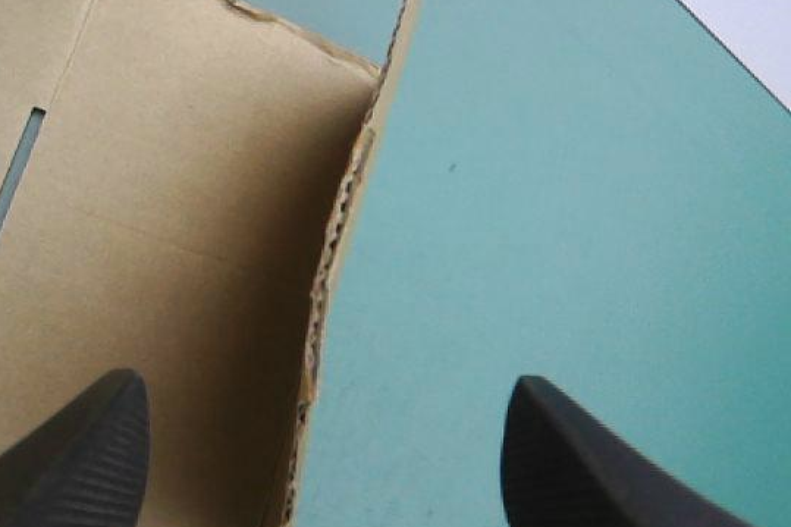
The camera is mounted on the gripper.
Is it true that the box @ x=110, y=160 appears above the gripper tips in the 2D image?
Yes.

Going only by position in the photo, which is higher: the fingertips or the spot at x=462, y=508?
The fingertips.

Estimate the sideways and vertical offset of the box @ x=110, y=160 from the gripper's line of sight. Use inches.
Left: 2.6 inches, up: 0.6 inches.

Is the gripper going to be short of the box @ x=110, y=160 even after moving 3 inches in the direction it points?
Yes.

